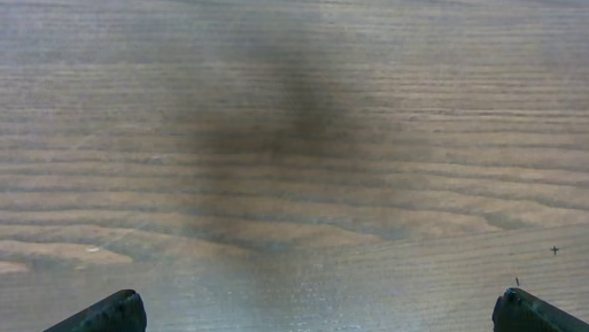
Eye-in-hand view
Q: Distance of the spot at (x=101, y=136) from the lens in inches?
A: 10.4 inches
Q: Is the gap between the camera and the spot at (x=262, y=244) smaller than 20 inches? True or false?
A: true
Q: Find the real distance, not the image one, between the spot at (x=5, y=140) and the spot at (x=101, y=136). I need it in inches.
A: 2.4 inches
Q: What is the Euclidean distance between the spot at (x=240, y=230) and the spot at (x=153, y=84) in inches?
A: 4.9 inches
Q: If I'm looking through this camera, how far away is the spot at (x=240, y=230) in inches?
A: 9.8 inches
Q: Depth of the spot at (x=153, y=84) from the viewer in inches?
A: 10.9 inches
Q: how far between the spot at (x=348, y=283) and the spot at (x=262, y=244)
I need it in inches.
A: 2.4 inches
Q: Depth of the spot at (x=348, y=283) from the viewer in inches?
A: 9.5 inches
